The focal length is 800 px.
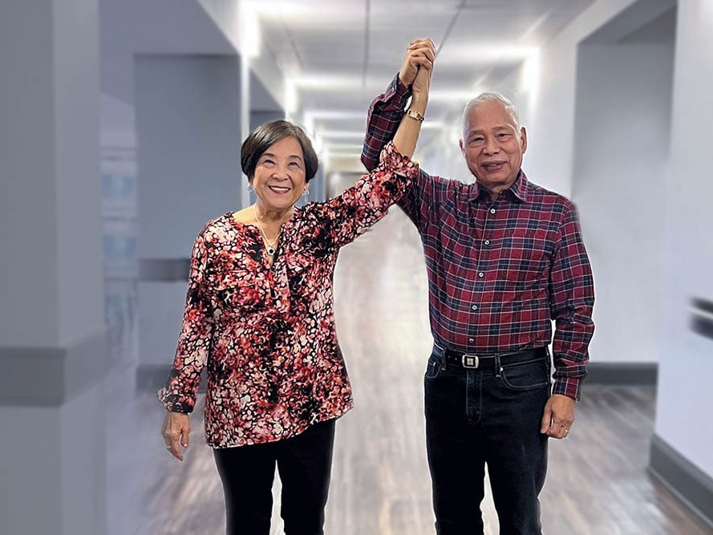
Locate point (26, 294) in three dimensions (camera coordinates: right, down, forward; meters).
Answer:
(-0.77, 0.06, 1.85)

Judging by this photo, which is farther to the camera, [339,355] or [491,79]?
[491,79]

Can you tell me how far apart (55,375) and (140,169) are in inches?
109

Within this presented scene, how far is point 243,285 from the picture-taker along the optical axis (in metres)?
1.41

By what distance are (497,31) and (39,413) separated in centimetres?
366

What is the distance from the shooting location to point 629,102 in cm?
453

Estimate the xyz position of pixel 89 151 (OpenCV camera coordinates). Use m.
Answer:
(-0.68, -0.30, 2.04)

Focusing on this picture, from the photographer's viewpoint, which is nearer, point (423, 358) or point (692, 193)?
point (692, 193)

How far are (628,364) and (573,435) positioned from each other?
111 cm

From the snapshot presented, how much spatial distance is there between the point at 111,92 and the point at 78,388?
5894 millimetres

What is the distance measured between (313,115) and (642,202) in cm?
587

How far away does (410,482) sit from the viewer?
10.2 ft

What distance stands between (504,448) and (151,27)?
2854 millimetres

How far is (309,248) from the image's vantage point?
1455mm

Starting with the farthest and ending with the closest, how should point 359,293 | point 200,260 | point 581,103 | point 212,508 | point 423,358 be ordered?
point 359,293, point 423,358, point 581,103, point 212,508, point 200,260

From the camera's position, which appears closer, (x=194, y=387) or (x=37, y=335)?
(x=194, y=387)

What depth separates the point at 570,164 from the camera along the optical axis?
4662 millimetres

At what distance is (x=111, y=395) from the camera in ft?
15.1

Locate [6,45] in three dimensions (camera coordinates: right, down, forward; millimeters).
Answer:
(-794, -504, 1812)

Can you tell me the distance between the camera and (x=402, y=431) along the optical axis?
3754mm

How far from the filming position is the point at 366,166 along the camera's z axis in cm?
154

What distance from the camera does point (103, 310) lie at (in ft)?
7.03

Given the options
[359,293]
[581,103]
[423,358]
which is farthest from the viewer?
[359,293]
